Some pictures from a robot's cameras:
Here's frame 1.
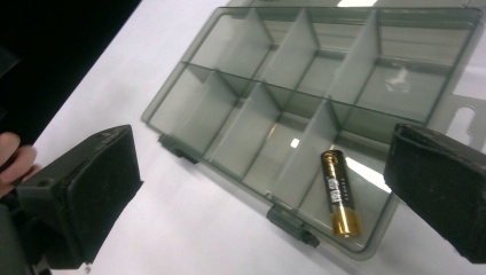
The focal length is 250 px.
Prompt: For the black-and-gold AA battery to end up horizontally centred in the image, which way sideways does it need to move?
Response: left

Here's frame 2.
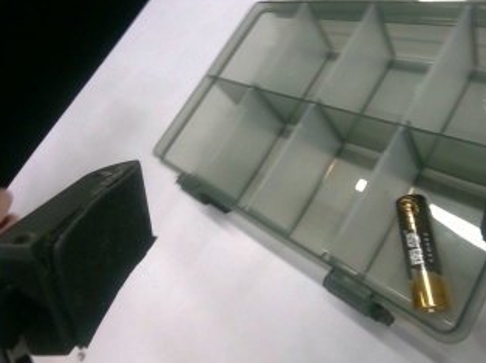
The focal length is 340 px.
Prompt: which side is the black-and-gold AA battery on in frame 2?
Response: right

